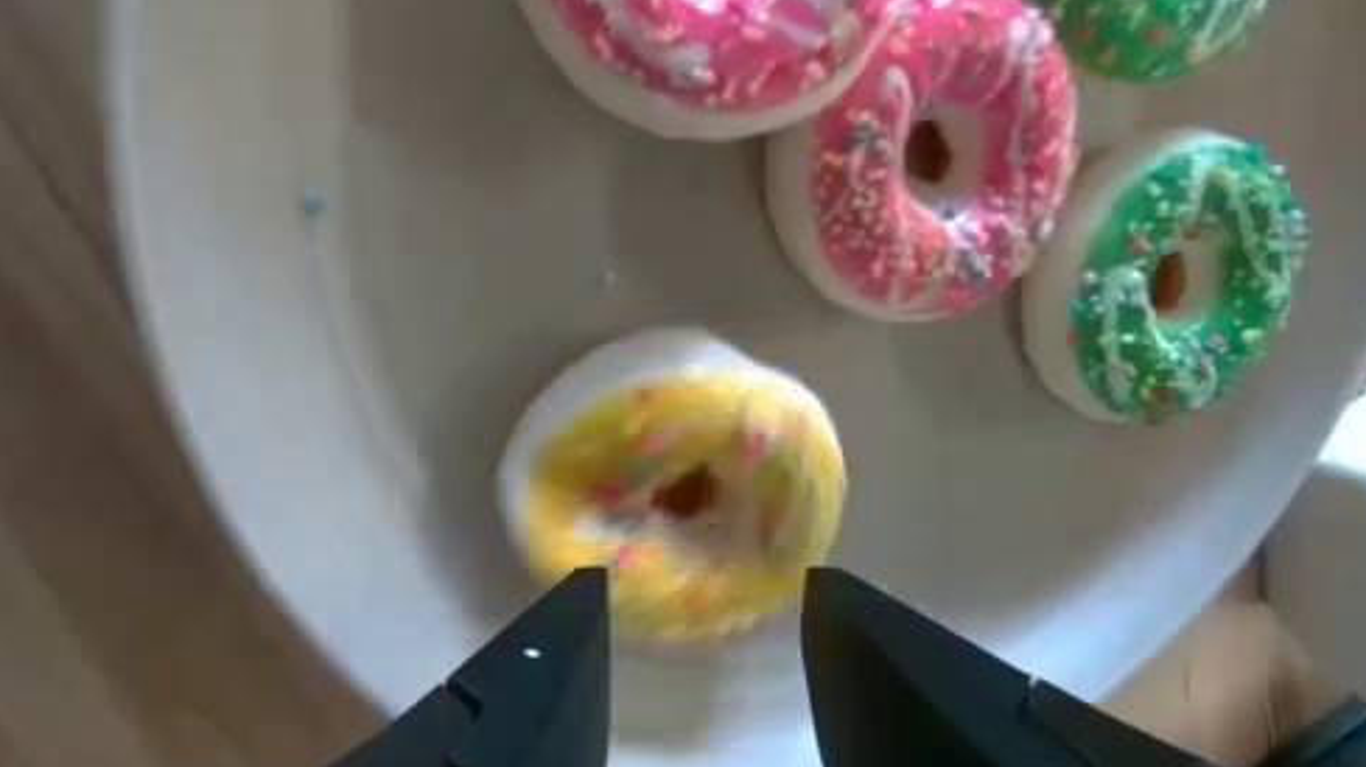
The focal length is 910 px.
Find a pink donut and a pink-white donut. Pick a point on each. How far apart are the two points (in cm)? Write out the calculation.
Pink donut: pixel (919, 177), depth ≈ 13.2 cm
Pink-white donut: pixel (703, 48), depth ≈ 10.2 cm
Gap in the image plane ≈ 3.4 cm
Depth gap = 13.2 - 10.2 = 3.0 cm
Total distance = √(gap in the image plane² + depth gap²) = √(3.4² + 3.0²) = 4.5 cm
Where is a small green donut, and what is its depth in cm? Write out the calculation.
Location: (1163, 281)
Edge pixels: (1093, 415), (1241, 144)
Size in the image = √((1241 - 1093)² + (415 - 144)²) = 309 px
True size ≈ 4.9 cm
Depth = focal length · true size / size in the image = 910 · 4.9 / 309 = 14.4 cm
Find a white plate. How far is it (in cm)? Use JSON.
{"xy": [404, 225], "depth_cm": 11.5}
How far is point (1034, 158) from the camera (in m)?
0.130
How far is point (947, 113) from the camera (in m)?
0.130
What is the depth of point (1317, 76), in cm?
15.0
